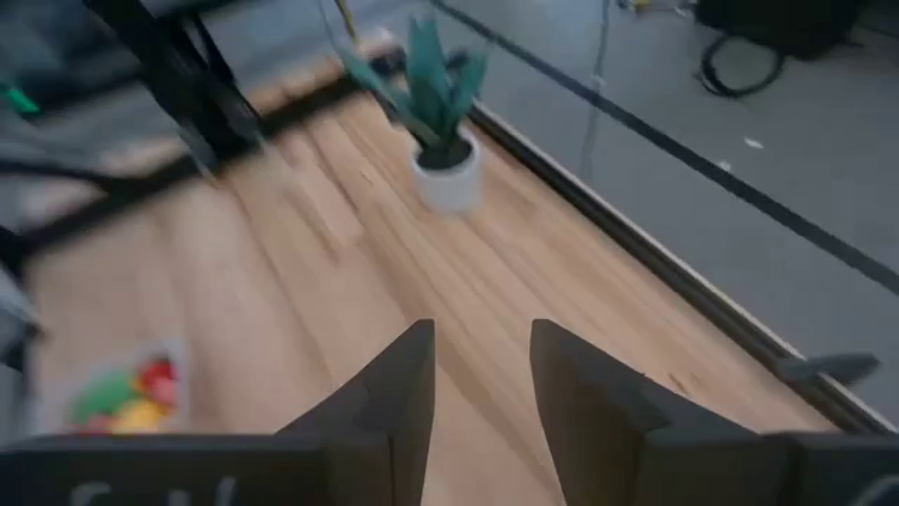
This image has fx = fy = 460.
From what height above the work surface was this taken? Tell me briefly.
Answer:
The camera is 49.6 cm above the work surface.
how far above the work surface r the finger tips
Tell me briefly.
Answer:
To bring its tips level with the work surface, the hand must descend 39.6 cm.
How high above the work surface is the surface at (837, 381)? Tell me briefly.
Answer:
Relative to the work surface, the height of the surface at (837, 381) is 1.8 cm.
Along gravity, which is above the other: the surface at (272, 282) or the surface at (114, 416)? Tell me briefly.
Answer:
The one that's higher is the surface at (114, 416).
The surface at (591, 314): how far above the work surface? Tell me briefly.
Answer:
Relative to the work surface, the height of the surface at (591, 314) is 0.0 cm.
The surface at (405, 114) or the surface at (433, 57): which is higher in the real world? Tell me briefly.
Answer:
The one that's higher is the surface at (433, 57).
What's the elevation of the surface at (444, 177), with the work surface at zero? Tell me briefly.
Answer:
Measured up from the work surface, the surface at (444, 177) is at 7.0 cm.
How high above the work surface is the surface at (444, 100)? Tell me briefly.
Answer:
The surface at (444, 100) is 17.1 cm above the work surface.
